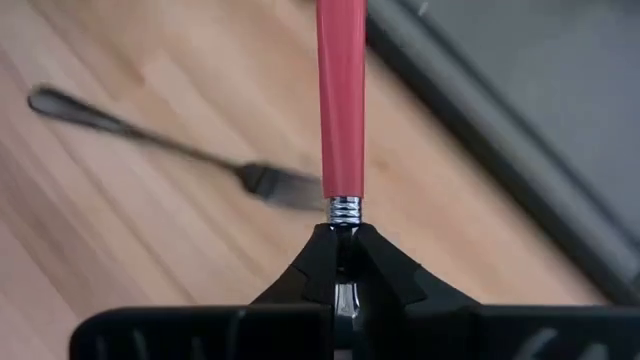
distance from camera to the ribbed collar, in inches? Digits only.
3.9
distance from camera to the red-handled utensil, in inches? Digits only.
4.2
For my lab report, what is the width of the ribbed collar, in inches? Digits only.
0.4
